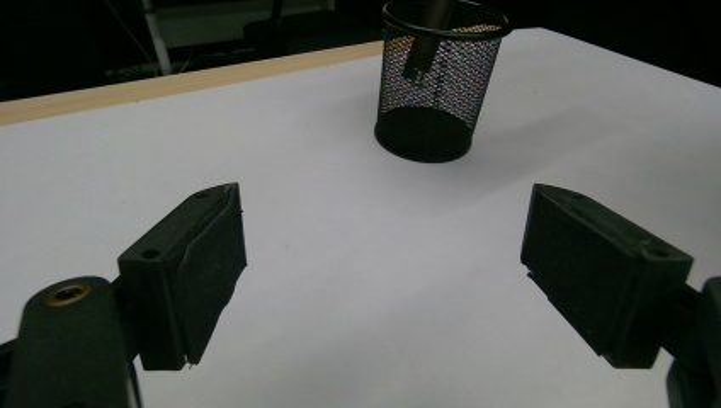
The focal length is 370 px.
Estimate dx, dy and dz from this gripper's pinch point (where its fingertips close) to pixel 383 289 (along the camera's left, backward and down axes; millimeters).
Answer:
(-2, -89, 45)

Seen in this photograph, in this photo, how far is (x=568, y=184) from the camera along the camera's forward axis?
0.282 m

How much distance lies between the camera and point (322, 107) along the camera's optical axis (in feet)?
1.147

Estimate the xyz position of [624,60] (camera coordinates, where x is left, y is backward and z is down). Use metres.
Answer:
(-0.362, -0.501, -0.197)

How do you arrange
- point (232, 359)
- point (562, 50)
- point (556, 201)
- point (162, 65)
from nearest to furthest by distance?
point (556, 201), point (232, 359), point (562, 50), point (162, 65)

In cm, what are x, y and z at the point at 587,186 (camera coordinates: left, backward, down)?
(-17.4, -28.2, -1.4)

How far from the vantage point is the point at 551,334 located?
0.186m

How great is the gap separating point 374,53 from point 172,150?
330 millimetres

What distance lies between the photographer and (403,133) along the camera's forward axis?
0.285 metres

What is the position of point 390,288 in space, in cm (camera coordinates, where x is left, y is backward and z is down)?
(-1.6, -20.2, 4.6)

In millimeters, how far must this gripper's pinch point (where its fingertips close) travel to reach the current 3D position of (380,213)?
135

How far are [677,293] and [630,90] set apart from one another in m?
0.458

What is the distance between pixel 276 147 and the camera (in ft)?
0.975

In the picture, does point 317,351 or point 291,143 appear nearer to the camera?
point 317,351

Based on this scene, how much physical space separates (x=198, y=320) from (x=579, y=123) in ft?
1.271

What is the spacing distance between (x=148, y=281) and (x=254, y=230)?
163 millimetres

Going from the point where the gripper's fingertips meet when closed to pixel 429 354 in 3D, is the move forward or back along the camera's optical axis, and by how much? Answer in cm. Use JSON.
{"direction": "forward", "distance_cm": 6.3}

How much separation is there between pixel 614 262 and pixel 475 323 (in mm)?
126

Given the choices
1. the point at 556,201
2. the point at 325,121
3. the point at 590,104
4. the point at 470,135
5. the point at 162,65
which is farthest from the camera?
the point at 162,65

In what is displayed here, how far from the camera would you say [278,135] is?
1.018ft

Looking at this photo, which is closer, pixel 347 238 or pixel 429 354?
pixel 429 354

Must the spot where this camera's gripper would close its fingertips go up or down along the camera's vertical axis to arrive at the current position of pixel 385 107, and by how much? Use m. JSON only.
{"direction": "up", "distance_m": 0.077}

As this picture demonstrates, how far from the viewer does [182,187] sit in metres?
0.253

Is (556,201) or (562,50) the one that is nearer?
(556,201)

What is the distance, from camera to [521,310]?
0.196 m

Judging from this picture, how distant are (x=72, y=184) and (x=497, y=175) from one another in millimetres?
304

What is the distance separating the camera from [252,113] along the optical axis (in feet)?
1.099
